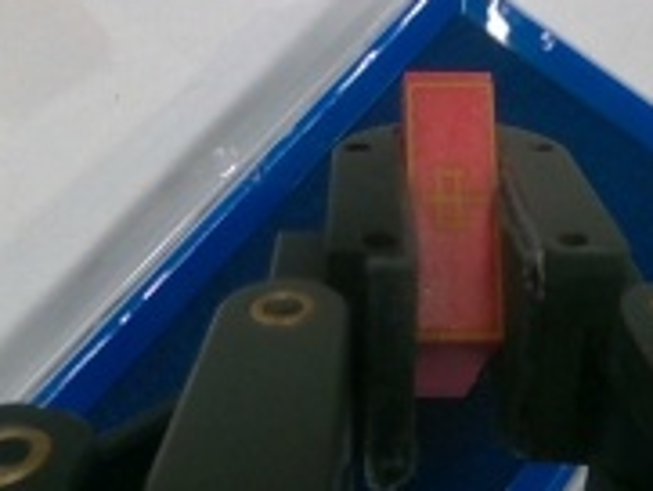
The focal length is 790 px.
Operator: Say the depth of point [23, 23]. (Unit: centimetres)
Robot: 18 centimeters.
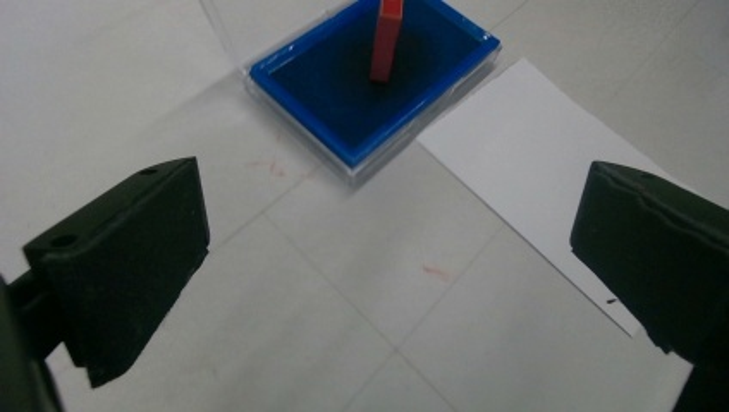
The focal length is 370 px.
Operator: Say the depth of point [427, 251]. (Unit: centimetres)
Robot: 19 centimeters.
